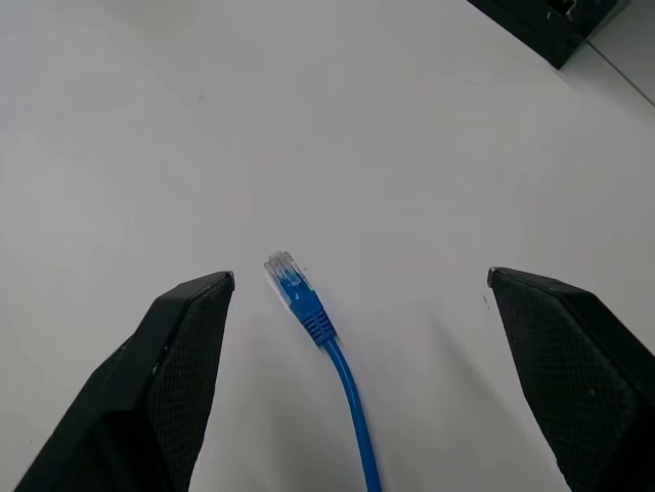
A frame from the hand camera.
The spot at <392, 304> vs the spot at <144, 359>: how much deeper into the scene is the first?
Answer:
Close to 10.6 cm.
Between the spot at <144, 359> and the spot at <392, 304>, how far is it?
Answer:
I get 12.1 cm.
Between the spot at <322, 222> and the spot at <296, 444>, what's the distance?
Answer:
It's about 8.9 cm.
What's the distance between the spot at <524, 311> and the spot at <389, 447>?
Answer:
Somewhere around 8.5 cm.
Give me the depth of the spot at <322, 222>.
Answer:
The camera is 18.0 cm from the spot at <322, 222>.
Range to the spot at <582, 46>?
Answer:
It's about 23.5 cm away.
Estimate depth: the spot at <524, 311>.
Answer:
The camera is 8.6 cm from the spot at <524, 311>.
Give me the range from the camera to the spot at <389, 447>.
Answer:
That's 14.5 cm.
